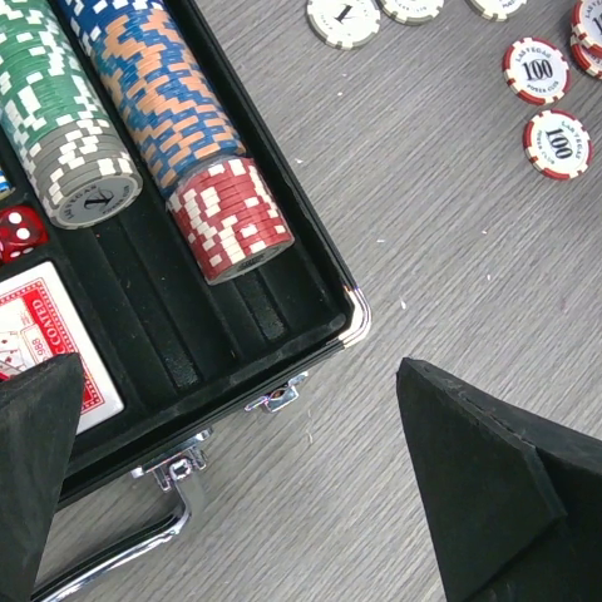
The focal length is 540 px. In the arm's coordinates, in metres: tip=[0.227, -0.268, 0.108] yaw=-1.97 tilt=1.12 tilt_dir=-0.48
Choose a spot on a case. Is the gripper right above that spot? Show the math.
Case: pixel (210, 348)
Going straight down, the gripper lands at: (216, 385)
Offset right in the picture ~ 0.000 m
Offset up in the picture ~ 0.017 m
Picture right, in the arm's axes = (cos(yaw), sin(yaw)) = (cos(-1.97), sin(-1.97)) = (-0.389, -0.921)
Picture up, in the arm's axes = (-sin(yaw), cos(yaw)) = (0.921, -0.389)
Move = offset right * picture right + offset up * picture up = 0.000 * (-0.389, -0.921) + 0.017 * (0.921, -0.389) = (0.016, -0.007) m
Target = tip + move = (0.227, -0.268) + (0.016, -0.007) = (0.243, -0.275) m
Distance to move = sqrt(0.016**2 + (-0.007)**2) = 0.017 m
Lined up (within 0.02 m)? 0.017 < 0.02, so yes
